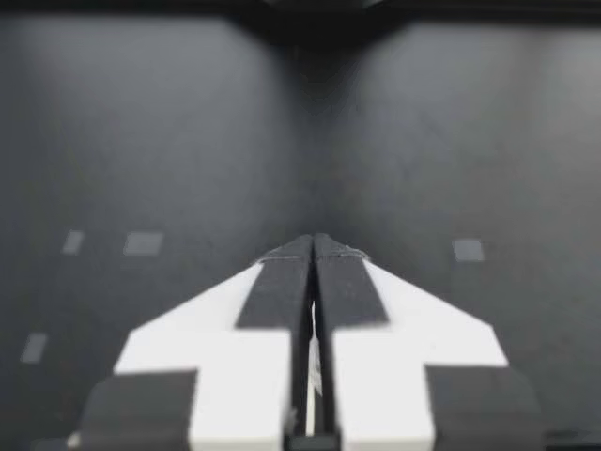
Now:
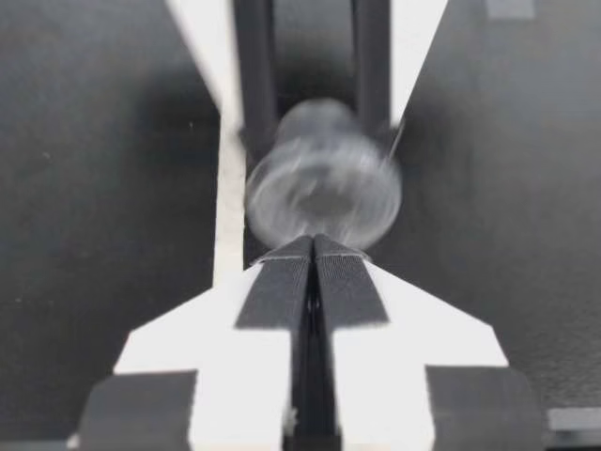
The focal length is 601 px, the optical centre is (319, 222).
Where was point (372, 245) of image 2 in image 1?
hidden
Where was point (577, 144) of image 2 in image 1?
[513, 333]
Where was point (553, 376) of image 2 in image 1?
out of view
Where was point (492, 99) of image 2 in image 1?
[460, 307]
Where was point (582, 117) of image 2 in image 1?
[515, 318]
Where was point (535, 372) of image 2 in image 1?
out of view
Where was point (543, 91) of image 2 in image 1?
[491, 302]
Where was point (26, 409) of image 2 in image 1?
out of view
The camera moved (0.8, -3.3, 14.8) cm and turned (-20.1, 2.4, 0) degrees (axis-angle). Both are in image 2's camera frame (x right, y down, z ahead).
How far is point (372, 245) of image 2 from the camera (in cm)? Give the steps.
In image 1: hidden, so can't triangulate
Depth: about 19.5 cm
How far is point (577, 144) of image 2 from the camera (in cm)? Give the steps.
In image 1: (513, 333)
Lens distortion: small
Without the rotation = (513, 333) rotated by (20.1, -2.4, 0) degrees = (485, 120)
Shift in x = 485 - 577 = -92 px
Pixels from centre = 485 - 319 = 166 px
Depth = (focal length * move right - pixels from centre * move ahead) / shift = (601 * 0.8 - 166 * 14.8) / (-92) = (480.8 - 2456.8) / (-92) = -1976 / (-92) = 21.5 cm
